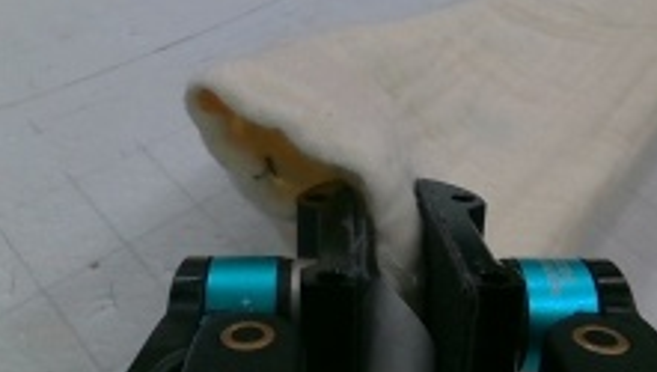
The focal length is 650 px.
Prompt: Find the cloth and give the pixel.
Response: (524,102)

